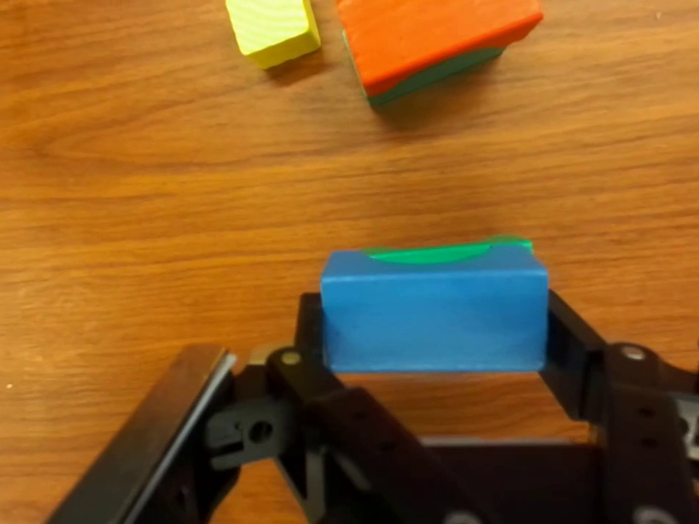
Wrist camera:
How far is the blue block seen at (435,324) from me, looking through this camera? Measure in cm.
Somewhere near 15.0 cm.
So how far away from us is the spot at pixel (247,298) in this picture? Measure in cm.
Depth: 26.2 cm.
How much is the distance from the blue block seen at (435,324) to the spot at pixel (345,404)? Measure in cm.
Roughly 6.0 cm in a straight line.
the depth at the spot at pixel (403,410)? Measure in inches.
Estimated at 10.3 in.
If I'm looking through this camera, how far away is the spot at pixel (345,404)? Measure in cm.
9.5 cm or so.
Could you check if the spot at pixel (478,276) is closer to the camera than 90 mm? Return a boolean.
false
